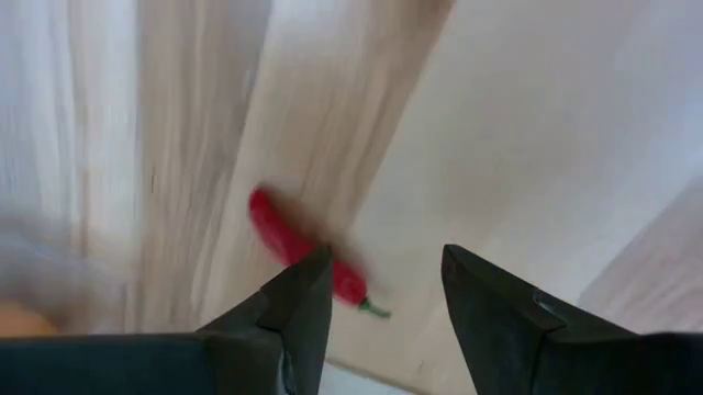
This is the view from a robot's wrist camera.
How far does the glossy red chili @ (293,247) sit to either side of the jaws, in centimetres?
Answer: Left 3.1 centimetres.
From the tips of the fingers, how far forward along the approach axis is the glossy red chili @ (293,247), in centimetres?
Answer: About 1.3 centimetres.
